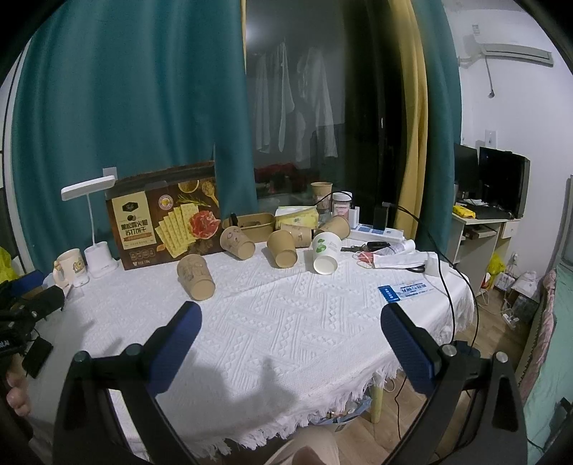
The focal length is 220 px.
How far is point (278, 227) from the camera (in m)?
0.642
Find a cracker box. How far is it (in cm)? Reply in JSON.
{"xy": [164, 215], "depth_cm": 51.8}
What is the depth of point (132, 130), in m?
0.479
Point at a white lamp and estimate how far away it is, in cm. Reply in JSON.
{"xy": [102, 265], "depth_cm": 49.5}
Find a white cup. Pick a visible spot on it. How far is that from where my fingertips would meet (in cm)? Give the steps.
Where the fingertips would meet: pixel (291, 299), depth ≈ 12.9 cm
White cup: pixel (327, 244), depth ≈ 48.7 cm
Ahead = object depth - fingertip depth = 48.7 - 12.9 = 35.8 cm
Right of the fingertips ≈ 8.3 cm
Down from the fingertips ≈ -2.5 cm
Straight-line distance = √(ahead² + right² + down²) = √(35.8² + 8.3² + (-2.5)²) = 36.8 cm
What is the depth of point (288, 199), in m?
1.173
